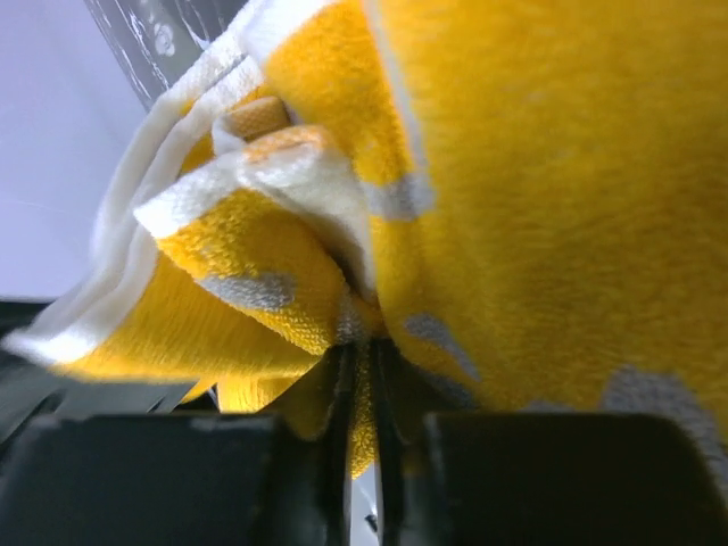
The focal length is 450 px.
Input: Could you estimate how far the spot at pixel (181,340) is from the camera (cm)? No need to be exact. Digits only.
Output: 11
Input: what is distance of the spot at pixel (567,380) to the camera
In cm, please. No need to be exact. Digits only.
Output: 8
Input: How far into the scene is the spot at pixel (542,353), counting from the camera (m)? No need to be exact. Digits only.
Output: 0.08
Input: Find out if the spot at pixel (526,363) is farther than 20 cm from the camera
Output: no
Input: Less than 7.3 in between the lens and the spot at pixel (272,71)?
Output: yes
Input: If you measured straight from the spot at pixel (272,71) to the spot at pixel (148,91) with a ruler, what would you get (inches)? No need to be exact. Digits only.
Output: 14
